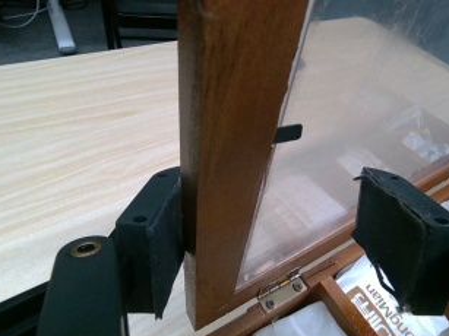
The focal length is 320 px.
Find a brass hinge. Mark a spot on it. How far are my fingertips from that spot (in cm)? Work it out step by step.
Where the fingertips would meet: at (275, 196), depth: about 11.4 cm
Brass hinge: at (281, 289), depth: about 14.7 cm
Ahead = object depth - fingertip depth = 14.7 - 11.4 = 3.3 cm
Right of the fingertips: about 0.6 cm
Down from the fingertips: about 4.6 cm
Straight-line distance = sqrt(ahead^2 + right^2 + down^2) = sqrt(3.3^2 + 0.6^2 + 4.6^2) = 5.7 cm
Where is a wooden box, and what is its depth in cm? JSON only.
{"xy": [404, 91], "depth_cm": 9.3}
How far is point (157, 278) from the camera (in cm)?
7.2
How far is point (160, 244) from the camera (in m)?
0.072
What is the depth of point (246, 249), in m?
0.093
